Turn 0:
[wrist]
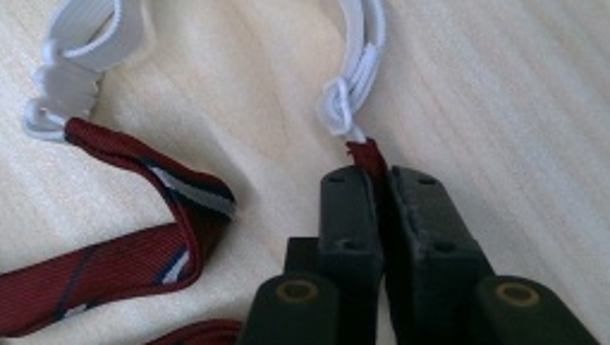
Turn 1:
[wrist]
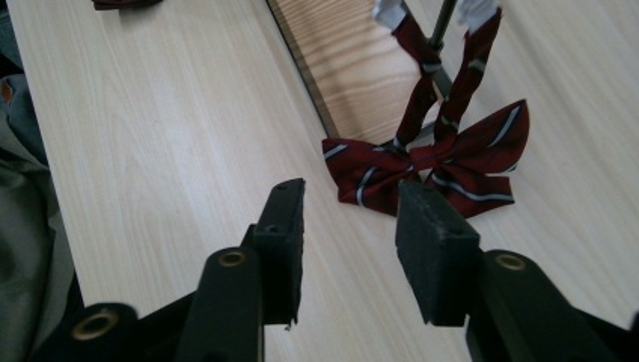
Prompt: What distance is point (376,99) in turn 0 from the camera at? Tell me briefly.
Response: Its depth is about 11.4 centimeters.

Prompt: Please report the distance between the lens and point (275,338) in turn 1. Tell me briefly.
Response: Close to 24.4 centimeters.

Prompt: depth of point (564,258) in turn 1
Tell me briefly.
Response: I'd say 23.9 centimeters.

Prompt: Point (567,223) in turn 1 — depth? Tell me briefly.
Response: 24.2 centimeters, roughly.

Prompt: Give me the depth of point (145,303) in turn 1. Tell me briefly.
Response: It's 25.5 centimeters away.

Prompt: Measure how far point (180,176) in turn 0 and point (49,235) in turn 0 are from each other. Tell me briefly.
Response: Around 3.5 centimeters, point to point.

